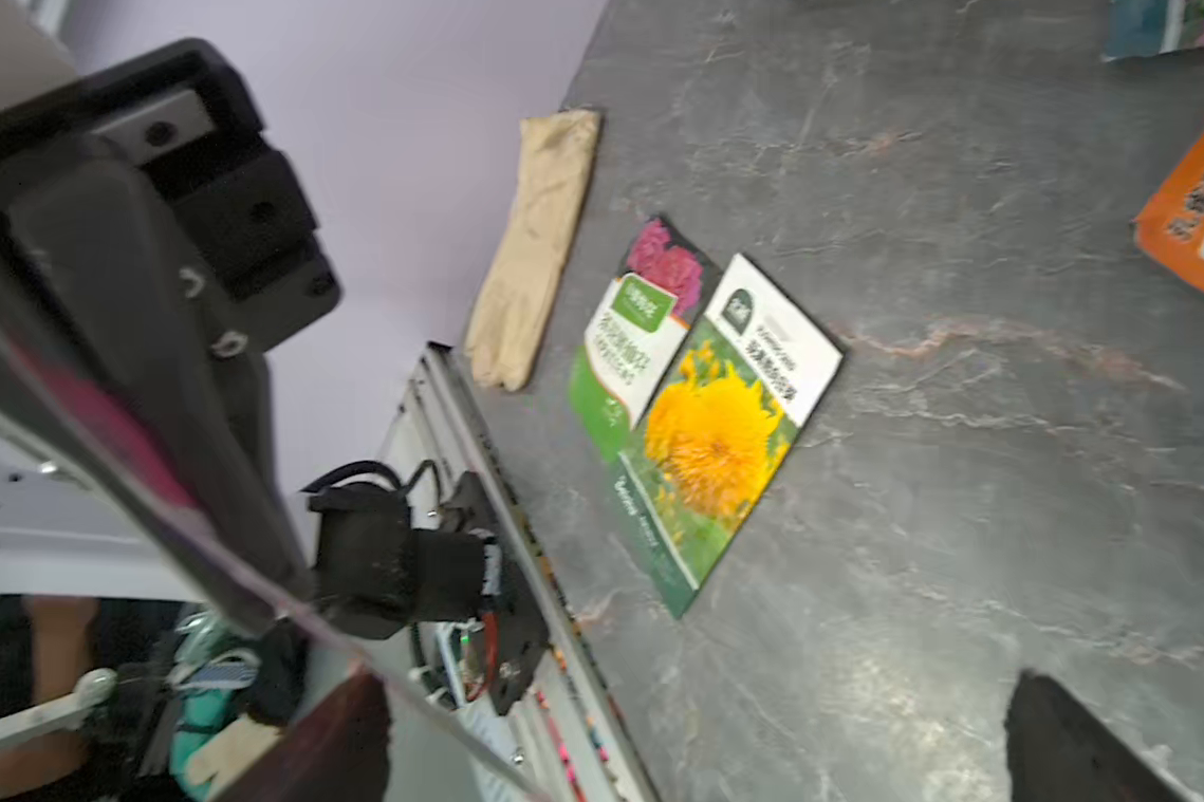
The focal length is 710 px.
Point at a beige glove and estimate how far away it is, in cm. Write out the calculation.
Position in the image: (512, 308)
Endpoints: (493, 386), (566, 111)
Apparent span = √((566 − 493)² + (386 − 111)²) = 285 px
Physical span ≈ 24.2 cm
Depth = focal length × physical span / apparent span = 710 × 24.2 / 285 = 60.3 cm
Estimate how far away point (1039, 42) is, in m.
0.327
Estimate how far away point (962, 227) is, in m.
0.332
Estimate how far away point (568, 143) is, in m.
0.636
